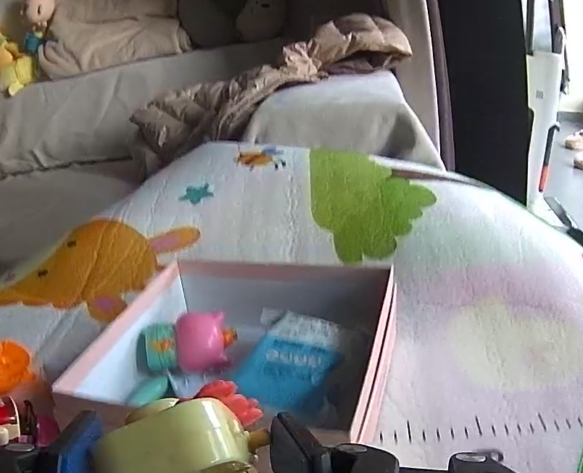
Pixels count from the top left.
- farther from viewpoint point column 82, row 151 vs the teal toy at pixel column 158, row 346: point column 82, row 151
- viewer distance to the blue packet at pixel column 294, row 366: 36 cm
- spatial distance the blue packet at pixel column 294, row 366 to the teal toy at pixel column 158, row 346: 11 cm
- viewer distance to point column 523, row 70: 126 cm
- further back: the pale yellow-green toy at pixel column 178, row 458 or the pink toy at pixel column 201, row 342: the pink toy
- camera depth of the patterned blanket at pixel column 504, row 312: 46 cm
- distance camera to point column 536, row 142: 159 cm
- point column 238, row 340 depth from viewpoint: 44 cm
